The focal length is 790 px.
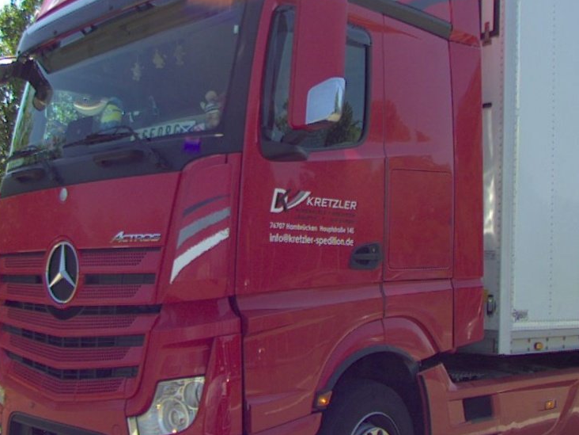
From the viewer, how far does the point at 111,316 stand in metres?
4.98

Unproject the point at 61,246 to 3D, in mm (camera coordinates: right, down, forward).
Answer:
(-1640, 197, 5500)

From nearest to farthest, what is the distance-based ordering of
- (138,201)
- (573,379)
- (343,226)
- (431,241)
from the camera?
(343,226)
(138,201)
(431,241)
(573,379)

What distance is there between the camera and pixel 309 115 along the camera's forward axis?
171 inches

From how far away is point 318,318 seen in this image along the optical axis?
4268mm

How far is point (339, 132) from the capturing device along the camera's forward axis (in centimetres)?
477

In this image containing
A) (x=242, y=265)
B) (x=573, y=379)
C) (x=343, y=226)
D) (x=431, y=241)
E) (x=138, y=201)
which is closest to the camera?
(x=242, y=265)

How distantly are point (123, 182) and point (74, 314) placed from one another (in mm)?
1022

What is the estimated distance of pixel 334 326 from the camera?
437 centimetres

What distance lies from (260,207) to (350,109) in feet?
2.35

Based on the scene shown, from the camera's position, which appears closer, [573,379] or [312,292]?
[312,292]

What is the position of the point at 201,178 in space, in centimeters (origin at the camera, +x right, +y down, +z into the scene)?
(-51, -21, 449)

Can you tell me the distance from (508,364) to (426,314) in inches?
66.2

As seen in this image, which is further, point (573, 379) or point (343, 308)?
point (573, 379)

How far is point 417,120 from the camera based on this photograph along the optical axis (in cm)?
505

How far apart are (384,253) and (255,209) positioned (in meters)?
0.91

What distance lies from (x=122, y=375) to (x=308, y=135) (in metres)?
1.85

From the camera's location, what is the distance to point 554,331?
623 cm

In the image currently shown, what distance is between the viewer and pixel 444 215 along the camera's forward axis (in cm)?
524

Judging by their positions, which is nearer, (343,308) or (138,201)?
(343,308)

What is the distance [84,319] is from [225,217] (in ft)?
4.88

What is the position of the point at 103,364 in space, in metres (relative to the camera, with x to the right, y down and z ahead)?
(-1.22, 0.93, 5.02)

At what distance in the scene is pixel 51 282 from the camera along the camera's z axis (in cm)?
561
